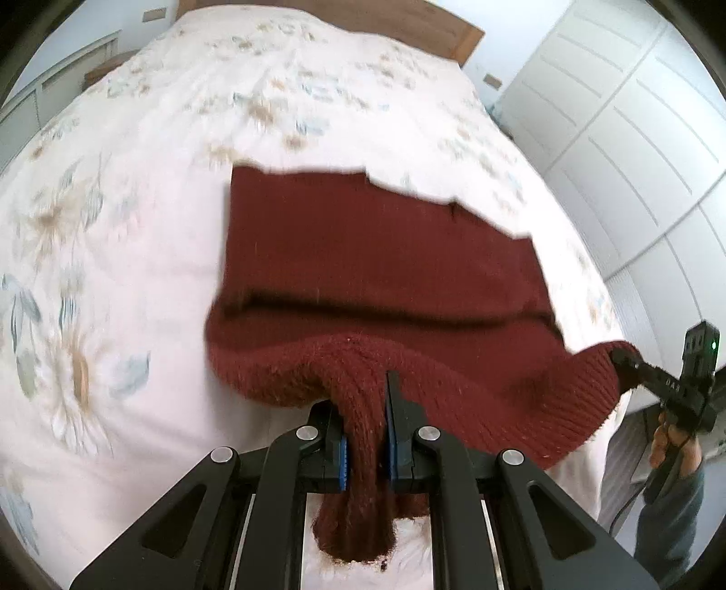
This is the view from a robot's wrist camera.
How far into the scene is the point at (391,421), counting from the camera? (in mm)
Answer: 83 millimeters
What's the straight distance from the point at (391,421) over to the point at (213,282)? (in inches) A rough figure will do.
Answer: 9 inches
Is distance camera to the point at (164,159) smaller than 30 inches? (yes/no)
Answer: Yes
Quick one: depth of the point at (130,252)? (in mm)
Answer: 217 millimeters
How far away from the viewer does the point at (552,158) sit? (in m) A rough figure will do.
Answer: 1.24 meters
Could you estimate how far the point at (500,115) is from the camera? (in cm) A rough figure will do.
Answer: 152 centimeters
